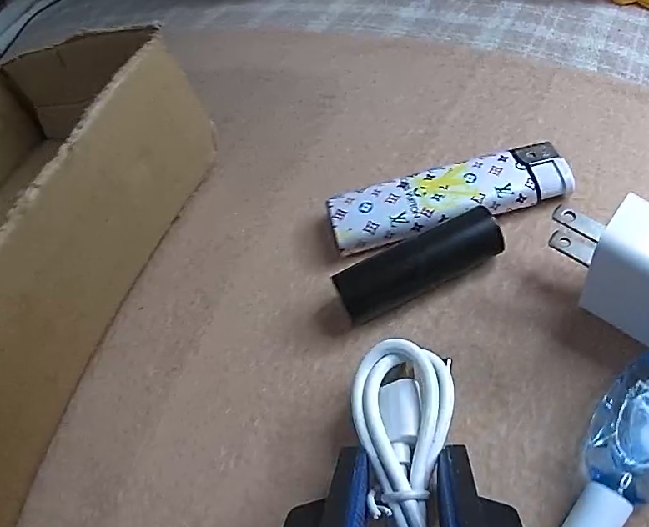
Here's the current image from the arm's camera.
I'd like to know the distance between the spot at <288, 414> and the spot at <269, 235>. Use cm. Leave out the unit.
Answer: 6.8
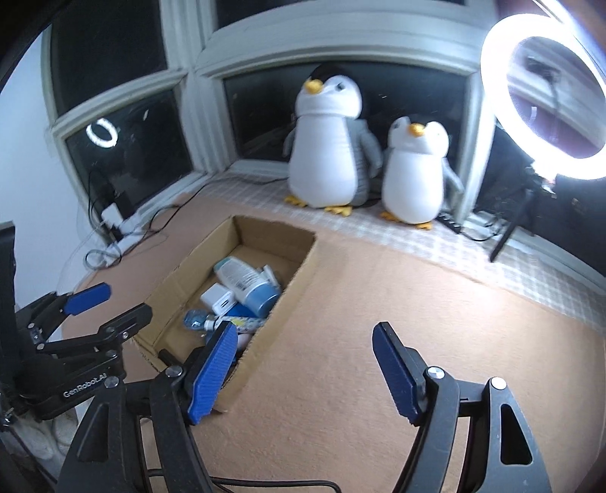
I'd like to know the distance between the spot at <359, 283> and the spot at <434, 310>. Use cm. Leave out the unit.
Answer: 12.1
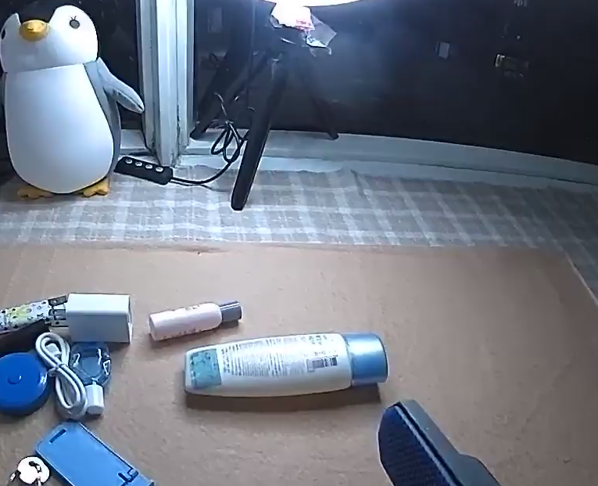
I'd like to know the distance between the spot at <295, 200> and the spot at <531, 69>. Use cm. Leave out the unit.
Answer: 42.4
